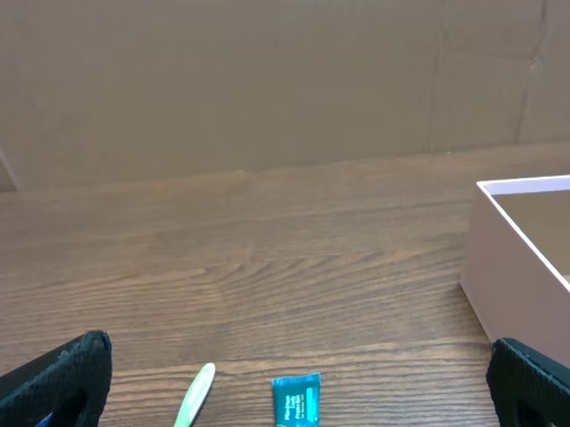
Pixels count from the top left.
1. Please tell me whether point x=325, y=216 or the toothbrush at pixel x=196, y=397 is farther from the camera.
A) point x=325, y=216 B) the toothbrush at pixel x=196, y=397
A) point x=325, y=216
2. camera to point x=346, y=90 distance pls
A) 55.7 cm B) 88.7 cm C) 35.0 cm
A) 55.7 cm
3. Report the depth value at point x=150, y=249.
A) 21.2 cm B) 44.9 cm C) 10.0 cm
B) 44.9 cm
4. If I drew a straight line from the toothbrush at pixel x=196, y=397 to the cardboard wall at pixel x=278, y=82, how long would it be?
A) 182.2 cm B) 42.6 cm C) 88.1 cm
B) 42.6 cm
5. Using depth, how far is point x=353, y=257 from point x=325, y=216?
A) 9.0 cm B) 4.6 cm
A) 9.0 cm
